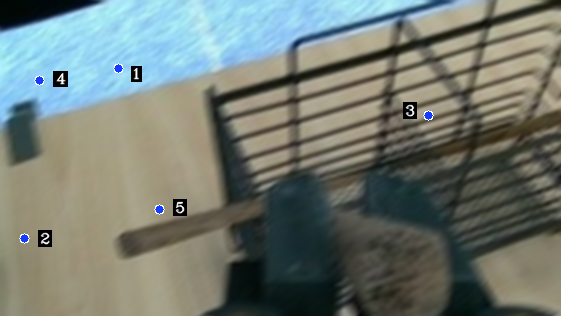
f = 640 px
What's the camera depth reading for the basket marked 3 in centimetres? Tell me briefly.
46.8 cm, roughly.
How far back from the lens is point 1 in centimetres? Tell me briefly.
Its depth is about 143.6 cm.
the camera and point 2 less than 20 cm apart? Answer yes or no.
No
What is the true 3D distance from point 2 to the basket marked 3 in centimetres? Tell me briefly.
It's about 29.3 cm.
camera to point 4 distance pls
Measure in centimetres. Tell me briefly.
Somewhere near 142.1 cm.
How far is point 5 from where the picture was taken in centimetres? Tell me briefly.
42.7 cm or so.
